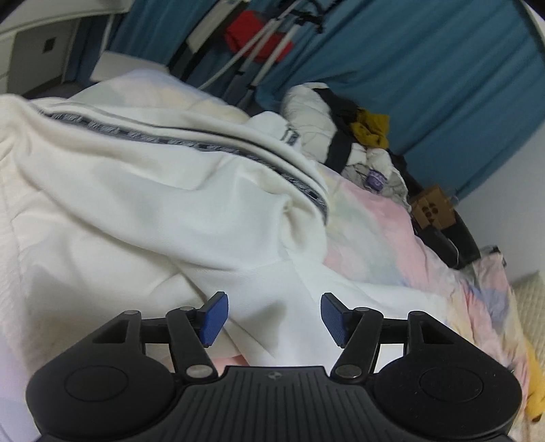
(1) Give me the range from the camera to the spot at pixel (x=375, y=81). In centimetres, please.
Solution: approximately 128.4 cm
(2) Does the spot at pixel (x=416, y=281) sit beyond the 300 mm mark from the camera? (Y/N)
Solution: Y
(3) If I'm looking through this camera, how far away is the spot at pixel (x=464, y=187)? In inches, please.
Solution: approximately 69.7 in
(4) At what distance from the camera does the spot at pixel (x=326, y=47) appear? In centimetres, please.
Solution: approximately 114.9 cm
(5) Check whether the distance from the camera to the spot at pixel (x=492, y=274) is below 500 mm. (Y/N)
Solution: N
